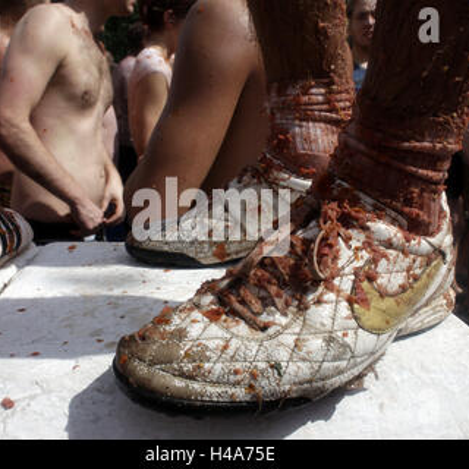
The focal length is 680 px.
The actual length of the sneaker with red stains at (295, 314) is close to 252 millimetres.
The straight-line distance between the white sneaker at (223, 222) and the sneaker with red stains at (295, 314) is 238 millimetres.
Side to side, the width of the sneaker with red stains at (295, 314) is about 113 millimetres.
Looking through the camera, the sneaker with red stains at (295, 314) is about 482 millimetres away.
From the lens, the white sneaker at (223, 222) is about 705 millimetres away.
